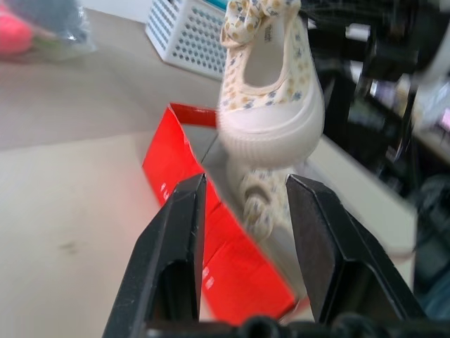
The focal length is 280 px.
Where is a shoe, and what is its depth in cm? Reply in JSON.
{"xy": [271, 105], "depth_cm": 16.9}
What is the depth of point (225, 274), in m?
0.195
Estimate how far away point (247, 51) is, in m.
0.181
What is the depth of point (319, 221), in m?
0.072
